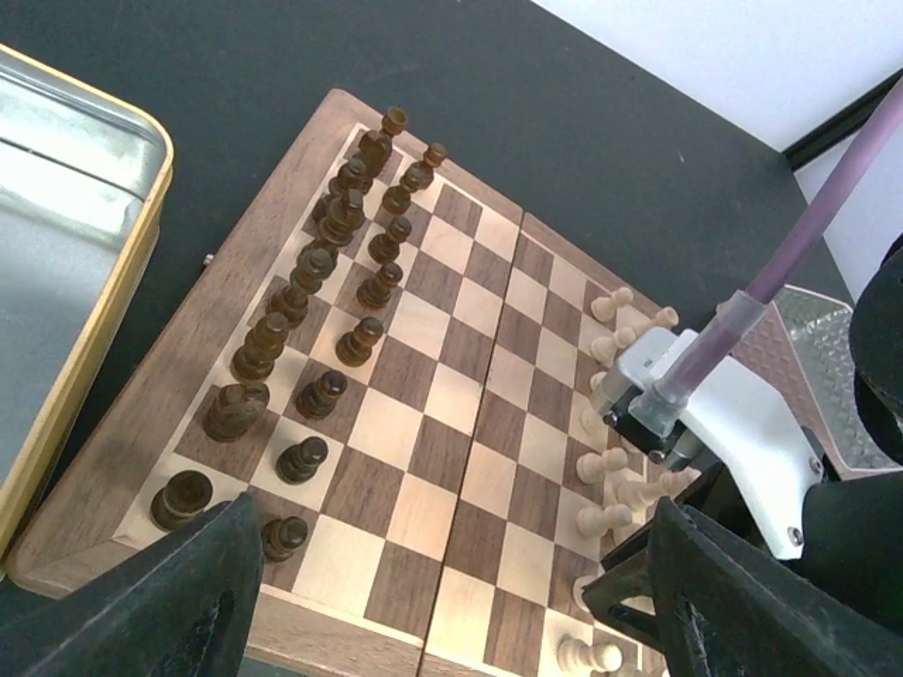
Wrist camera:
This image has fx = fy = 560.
hand-cam up/down offset from the tool axis to the board near <443, 556>:
11 centimetres down
the board near <443, 556> axial distance ahead of gripper:
10 centimetres
